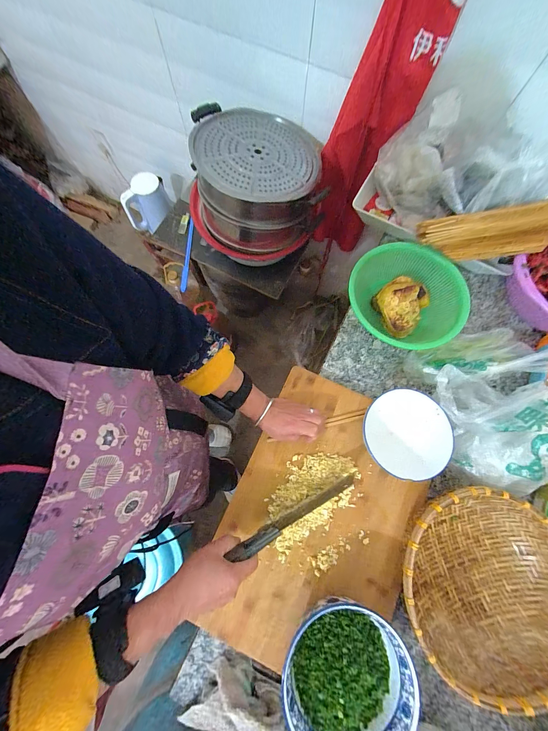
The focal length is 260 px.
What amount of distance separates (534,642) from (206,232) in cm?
105.7

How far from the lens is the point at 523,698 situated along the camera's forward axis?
35.0 cm

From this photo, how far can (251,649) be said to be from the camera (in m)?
0.409

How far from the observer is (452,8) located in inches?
18.99

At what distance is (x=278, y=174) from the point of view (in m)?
0.619

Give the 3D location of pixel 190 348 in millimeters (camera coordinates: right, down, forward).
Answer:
(-120, -24, 372)

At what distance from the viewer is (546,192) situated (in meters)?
0.491

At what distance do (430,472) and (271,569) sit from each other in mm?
310

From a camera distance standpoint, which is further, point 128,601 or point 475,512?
point 475,512

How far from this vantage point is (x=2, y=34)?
2.818 ft

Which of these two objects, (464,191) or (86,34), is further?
(86,34)

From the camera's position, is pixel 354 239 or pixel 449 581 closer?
pixel 449 581

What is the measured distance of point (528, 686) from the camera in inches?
14.19

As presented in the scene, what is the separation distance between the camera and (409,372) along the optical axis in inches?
21.02

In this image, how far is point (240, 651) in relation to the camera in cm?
40.8

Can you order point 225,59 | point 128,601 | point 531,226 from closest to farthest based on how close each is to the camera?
point 128,601 → point 531,226 → point 225,59

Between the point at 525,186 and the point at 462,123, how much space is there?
0.213 metres

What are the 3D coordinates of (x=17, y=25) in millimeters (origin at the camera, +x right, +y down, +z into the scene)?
(-814, -1076, 823)

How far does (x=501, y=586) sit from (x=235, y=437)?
3.199ft

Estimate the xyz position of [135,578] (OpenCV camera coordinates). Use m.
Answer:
(-0.173, 0.265, 0.323)

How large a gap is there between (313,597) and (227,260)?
0.848 metres

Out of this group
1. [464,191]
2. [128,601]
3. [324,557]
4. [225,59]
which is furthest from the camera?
[225,59]

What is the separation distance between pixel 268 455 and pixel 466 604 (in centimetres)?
41.3
